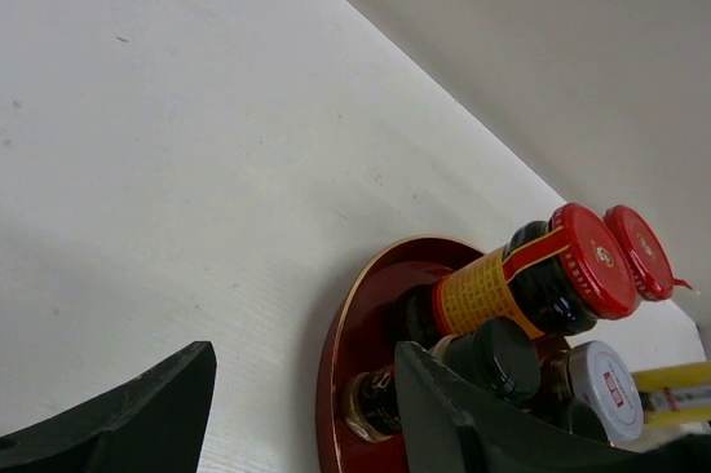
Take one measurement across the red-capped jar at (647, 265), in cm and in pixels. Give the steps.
Actual size ≈ 6.4 cm
Opposite edges: (610, 209), (669, 298)
Size in the image = √((669 - 610)² + (298 - 209)²) = 107 px
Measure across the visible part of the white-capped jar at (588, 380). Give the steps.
Actual size ≈ 6.4 cm
Opposite edges: (548, 358), (641, 411)
Size in the image = √((641 - 548)² + (411 - 358)²) = 107 px
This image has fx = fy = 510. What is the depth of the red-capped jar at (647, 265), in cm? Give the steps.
Distance = focal length · actual size / size in the image = 510 · 6.4 / 107 = 30.5 cm
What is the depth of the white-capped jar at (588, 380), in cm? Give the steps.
Distance = focal length · actual size / size in the image = 510 · 6.4 / 107 = 30.5 cm
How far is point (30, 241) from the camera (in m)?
0.23
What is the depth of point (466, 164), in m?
0.52
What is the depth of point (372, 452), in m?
0.29
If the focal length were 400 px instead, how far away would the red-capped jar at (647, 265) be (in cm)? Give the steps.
Distance = focal length · actual size / size in the image = 400 · 6.4 / 107 = 23.9 cm
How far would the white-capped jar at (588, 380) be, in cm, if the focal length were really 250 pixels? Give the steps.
Distance = focal length · actual size / size in the image = 250 · 6.4 / 107 = 15.0 cm
